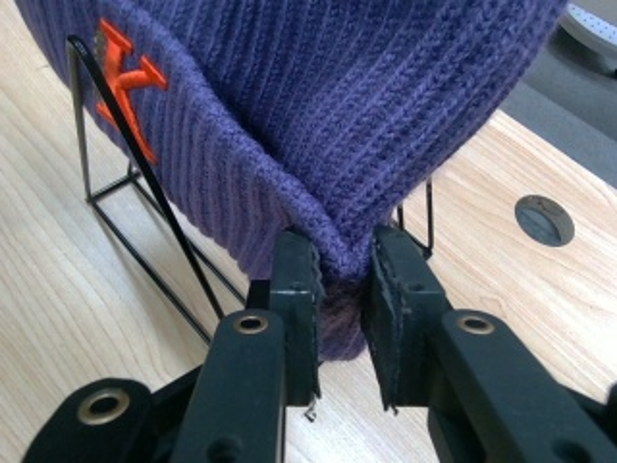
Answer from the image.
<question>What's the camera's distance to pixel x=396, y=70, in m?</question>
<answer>Close to 0.077m.</answer>
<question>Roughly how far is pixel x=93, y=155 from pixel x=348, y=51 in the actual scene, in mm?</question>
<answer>Estimated: 288mm.</answer>
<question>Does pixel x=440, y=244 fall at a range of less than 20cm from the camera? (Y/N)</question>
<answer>N</answer>
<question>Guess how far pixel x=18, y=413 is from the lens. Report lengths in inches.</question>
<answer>It's roughly 8.6in from the lens.</answer>
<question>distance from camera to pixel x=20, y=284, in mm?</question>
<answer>The depth is 255mm.</answer>
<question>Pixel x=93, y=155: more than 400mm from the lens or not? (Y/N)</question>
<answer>N</answer>
